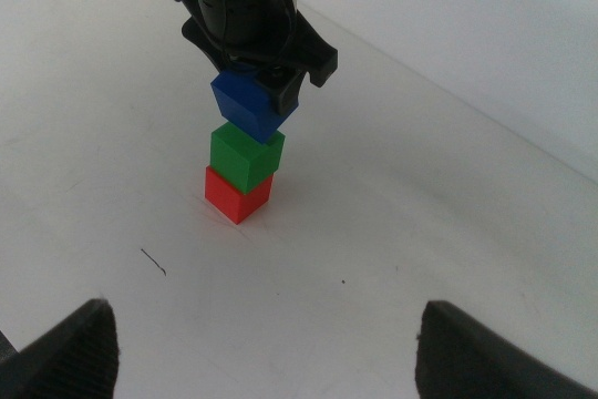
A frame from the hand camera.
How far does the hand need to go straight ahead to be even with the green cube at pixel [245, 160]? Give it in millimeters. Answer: 329 millimeters or so.
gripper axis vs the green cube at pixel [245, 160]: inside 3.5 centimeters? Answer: no
